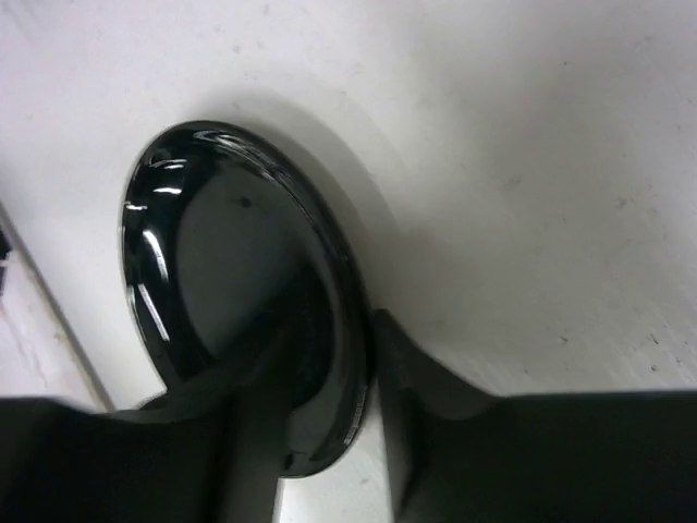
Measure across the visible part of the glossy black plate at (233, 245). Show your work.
Actual size ≈ 14.7 cm
Edge pixels: (164, 131), (330, 463)
Apparent size = √((330 − 164)² + (463 − 131)²) = 371 px
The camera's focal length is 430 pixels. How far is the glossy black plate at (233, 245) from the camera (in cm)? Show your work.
Depth = focal length × actual size ÷ apparent size = 430 × 14.7 ÷ 371 = 17.0 cm
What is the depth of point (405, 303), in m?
0.14
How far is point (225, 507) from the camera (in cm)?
6.6
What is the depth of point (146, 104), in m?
0.20
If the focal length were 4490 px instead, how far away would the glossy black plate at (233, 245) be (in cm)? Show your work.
Depth = focal length × actual size ÷ apparent size = 4490 × 14.7 ÷ 371 = 177.9 cm
